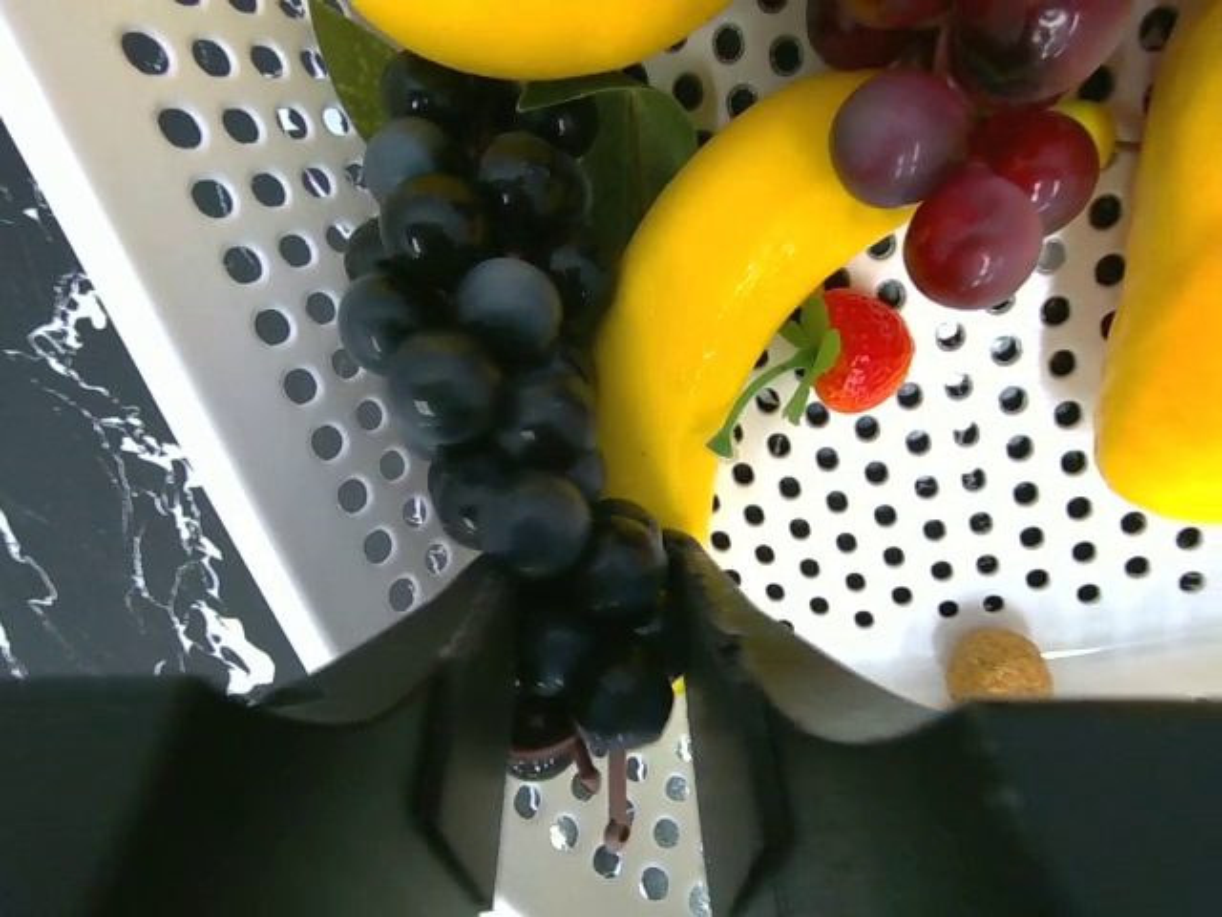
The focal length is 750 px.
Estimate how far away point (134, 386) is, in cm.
24.0
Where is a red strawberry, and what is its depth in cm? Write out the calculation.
Position in the image: (867, 373)
Edge pixels: (861, 411), (871, 297)
Span in the image = √((871 − 861)² + (411 − 297)²) = 114 px
Real span ≈ 2.4 cm
Depth = focal length × real span / span in the image = 750 × 2.4 / 114 = 15.8 cm
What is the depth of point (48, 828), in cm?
3.1
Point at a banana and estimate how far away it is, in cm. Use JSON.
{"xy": [506, 39], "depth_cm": 11.9}
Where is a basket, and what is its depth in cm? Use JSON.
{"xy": [188, 142], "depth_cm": 12.6}
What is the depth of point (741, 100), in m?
0.16
